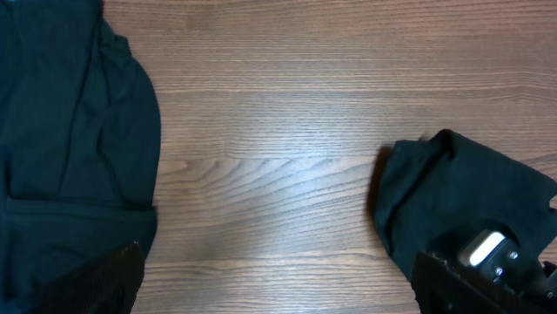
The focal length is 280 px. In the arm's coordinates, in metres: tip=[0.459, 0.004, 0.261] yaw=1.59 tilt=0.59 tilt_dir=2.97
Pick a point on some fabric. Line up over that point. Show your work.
Fabric: at (80, 119)
Spot straight below the gripper: (251, 208)
Gap right in the picture ≈ -0.194 m
Gap up in the picture ≈ 0.099 m
Picture right, in the arm's axes = (cos(yaw), sin(yaw)) = (cos(1.59), sin(1.59)) = (-0.019, 1.000)
Picture up, in the arm's axes = (-sin(yaw), cos(yaw)) = (-1.000, -0.019)
Move = gap right × picture right + gap up × picture up = -0.194 × (-0.019, 1.000) + 0.099 × (-1.000, -0.019) = (-0.095, -0.196) m
Goal = tip + move = (0.459, 0.004) + (-0.095, -0.196) = (0.364, -0.192) m
Distance to move = √((-0.095)² + (-0.196)²) = 0.218 m
Lined up before the move (within 0.02 m)? 0.218 ≥ 0.02, so no
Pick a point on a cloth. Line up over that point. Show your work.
Cloth: at (441, 217)
Spot straight below the gripper: (251, 208)
Gap right in the picture ≈ 0.218 m
Gap up in the picture ≈ -0.006 m
Picture right, in the arm's axes = (cos(yaw), sin(yaw)) = (cos(1.59), sin(1.59)) = (-0.019, 1.000)
Picture up, in the arm's axes = (-sin(yaw), cos(yaw)) = (-1.000, -0.019)
Move = gap right × picture right + gap up × picture up = 0.218 × (-0.019, 1.000) + (-0.006) × (-1.000, -0.019) = (0.002, 0.218) m
Goal = tip + move = (0.459, 0.004) + (0.002, 0.218) = (0.461, 0.222) m
Distance to move = √(0.002² + 0.218²) = 0.218 m
Lined up before the move (within 0.02 m)? 0.218 ≥ 0.02, so no
